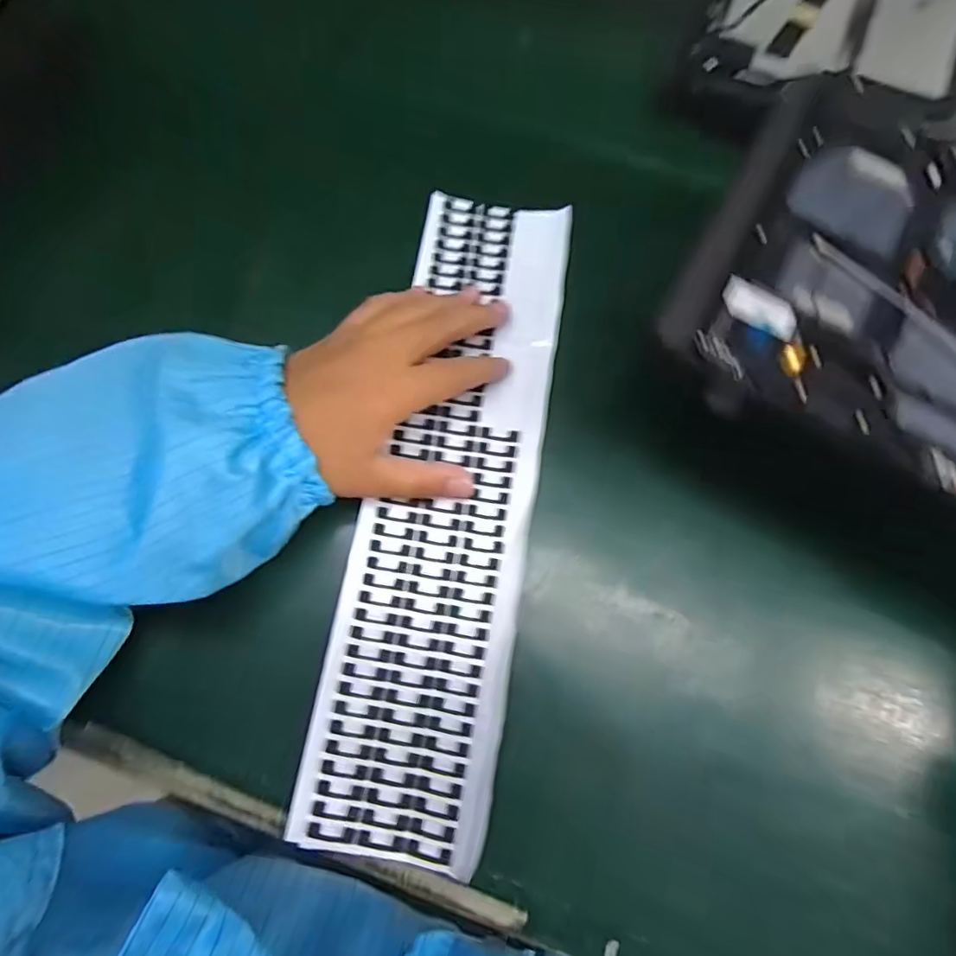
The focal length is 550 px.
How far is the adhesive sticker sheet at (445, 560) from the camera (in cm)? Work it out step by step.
Edges: (521, 210), (379, 861)
Real span ≈ 31.9 cm
Apparent span = √((521 − 379)² + (861 − 210)²) = 666 px
Distance from the camera = focal length × real span / apparent span = 550 × 31.9 / 666 = 26.3 cm
